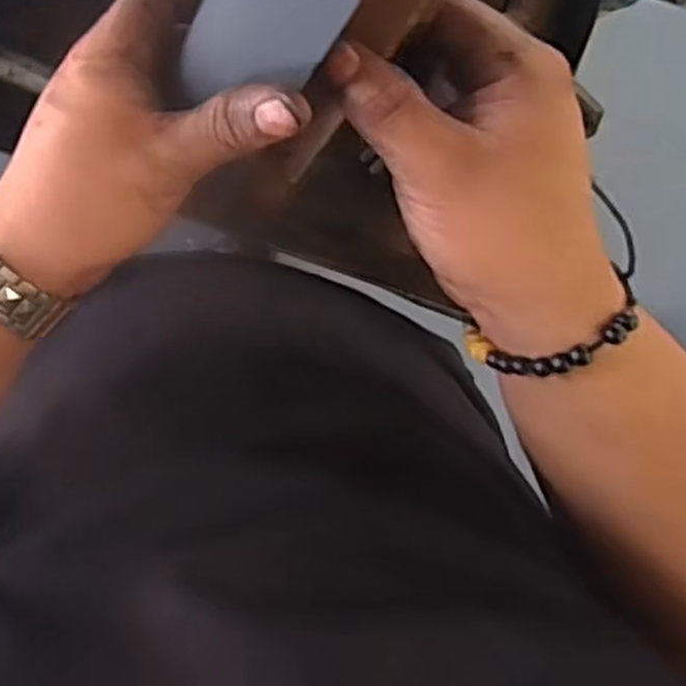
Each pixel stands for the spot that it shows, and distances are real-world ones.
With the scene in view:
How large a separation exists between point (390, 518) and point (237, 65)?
6.38 inches

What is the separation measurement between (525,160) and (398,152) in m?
0.040

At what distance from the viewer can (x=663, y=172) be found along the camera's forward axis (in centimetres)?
205.4

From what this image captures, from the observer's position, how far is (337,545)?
275 mm

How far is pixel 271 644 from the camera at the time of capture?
24.7 centimetres

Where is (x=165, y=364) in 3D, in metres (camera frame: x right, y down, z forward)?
(-0.075, 0.009, 0.333)

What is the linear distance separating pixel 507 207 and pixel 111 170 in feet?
0.432

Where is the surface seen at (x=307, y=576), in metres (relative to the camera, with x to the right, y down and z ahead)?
(-0.014, 0.070, 0.265)

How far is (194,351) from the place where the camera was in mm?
339

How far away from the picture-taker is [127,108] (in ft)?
0.849

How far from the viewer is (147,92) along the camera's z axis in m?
0.277

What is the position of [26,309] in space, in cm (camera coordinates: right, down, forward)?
(-11.3, -1.1, 27.1)

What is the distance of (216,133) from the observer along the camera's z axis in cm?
25.7

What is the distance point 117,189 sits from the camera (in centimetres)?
26.0

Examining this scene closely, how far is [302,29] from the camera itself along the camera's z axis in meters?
0.245

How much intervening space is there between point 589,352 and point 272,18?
156 millimetres

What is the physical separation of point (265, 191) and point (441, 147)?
0.074 meters
